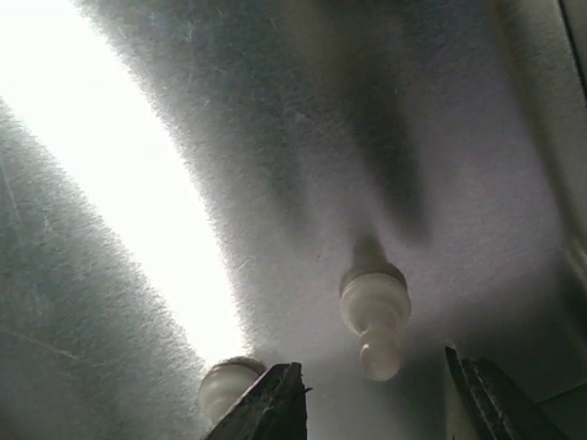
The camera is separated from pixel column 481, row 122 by 4 inches.
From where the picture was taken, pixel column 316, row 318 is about 5 inches away.
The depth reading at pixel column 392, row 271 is 5 inches.
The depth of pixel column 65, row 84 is 4 inches.
